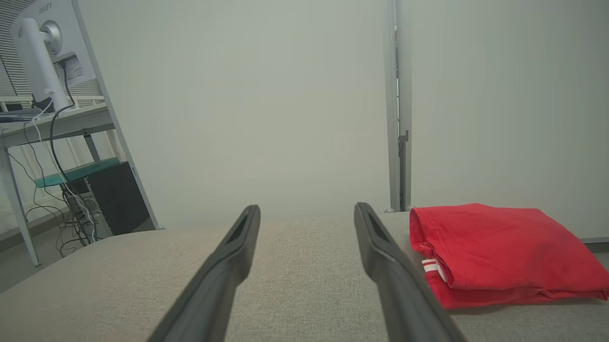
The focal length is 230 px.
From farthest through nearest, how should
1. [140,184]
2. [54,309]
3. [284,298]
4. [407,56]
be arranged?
[140,184] → [407,56] → [54,309] → [284,298]

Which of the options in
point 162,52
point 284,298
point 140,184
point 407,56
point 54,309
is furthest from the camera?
point 140,184

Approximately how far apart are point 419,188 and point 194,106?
31.71 inches

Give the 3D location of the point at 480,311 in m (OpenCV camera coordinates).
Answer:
(0.198, 0.136, 0.257)

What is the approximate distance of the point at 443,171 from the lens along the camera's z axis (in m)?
0.743

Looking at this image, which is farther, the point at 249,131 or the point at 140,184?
the point at 140,184

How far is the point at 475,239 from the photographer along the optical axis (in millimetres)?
285

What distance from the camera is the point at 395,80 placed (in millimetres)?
690

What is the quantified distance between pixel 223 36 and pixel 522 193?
106.0 cm

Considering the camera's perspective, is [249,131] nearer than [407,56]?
No

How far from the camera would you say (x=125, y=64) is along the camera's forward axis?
0.780 metres

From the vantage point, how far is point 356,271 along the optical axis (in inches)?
13.63

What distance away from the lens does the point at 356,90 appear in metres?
0.712

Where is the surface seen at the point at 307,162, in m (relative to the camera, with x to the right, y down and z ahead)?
(0.009, -0.098, 0.798)

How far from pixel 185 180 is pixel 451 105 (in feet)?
3.065

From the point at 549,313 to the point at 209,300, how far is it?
0.356 meters

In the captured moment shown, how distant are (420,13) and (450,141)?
371mm

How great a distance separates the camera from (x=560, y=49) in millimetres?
585

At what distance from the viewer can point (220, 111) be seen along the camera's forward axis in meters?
0.789

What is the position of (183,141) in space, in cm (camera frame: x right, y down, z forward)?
(-43.5, -17.8, 84.2)

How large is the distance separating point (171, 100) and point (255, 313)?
791mm

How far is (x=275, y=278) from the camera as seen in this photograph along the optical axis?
363 mm

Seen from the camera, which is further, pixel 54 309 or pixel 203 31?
pixel 203 31
